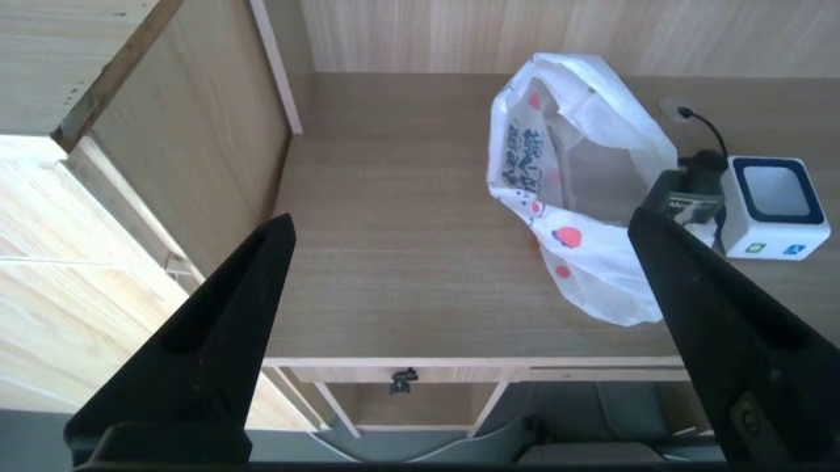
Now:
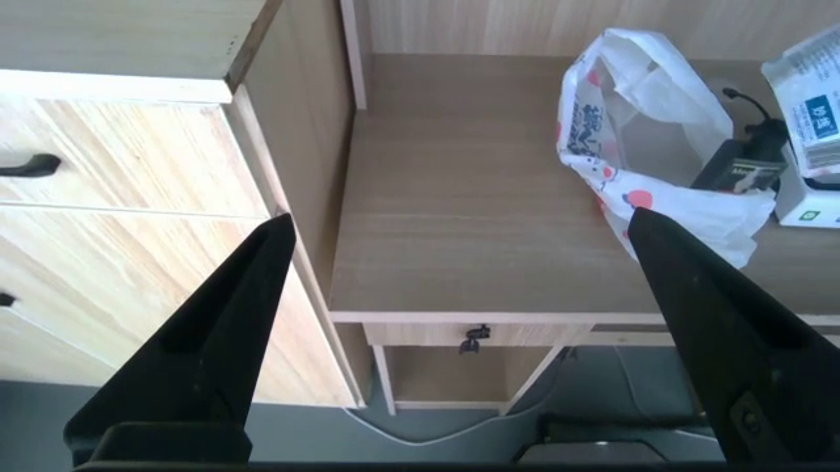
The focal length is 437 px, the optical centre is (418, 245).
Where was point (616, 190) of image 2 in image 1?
[545, 226]
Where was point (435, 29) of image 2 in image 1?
[378, 48]
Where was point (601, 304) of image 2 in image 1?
[531, 347]
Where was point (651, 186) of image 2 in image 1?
[579, 223]
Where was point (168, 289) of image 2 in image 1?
[81, 329]
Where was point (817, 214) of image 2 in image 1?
[763, 246]
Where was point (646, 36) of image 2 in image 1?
[578, 60]
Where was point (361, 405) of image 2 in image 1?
[324, 428]
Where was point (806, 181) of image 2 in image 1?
[750, 213]
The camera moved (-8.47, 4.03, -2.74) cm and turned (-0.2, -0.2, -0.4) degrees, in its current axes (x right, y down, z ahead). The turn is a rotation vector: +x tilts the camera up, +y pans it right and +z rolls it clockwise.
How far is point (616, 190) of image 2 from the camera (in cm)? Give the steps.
In image 1: (545, 226)
Lens distortion: small
With the camera's turn undone = (545, 226) rotated by (0.2, 0.2, 0.4) degrees = (547, 225)
Disparity in x = 547 − 616 = -69 px
Pixels from centre = 547 − 418 = 129 px
Depth = (focal length × move right − pixels from centre × move ahead) / disparity = (437 × (-8.47) − 129 × (-2.74)) / (-69) = (-3701.39 − (-353.46)) / (-69) = -3347.93 / (-69) = 48.5 cm
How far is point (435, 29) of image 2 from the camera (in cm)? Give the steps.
In image 1: (378, 48)
Lens distortion: small
With the camera's turn undone = (378, 48) rotated by (0.2, 0.2, 0.4) degrees = (381, 46)
Disparity in x = 381 − 435 = -54 px
Pixels from centre = 381 − 418 = -37 px
Depth = (focal length × move right − pixels from centre × move ahead) / disparity = (437 × (-8.47) − (-37) × (-2.74)) / (-54) = (-3701.39 − 101.38) / (-54) = -3802.77 / (-54) = 70.4 cm
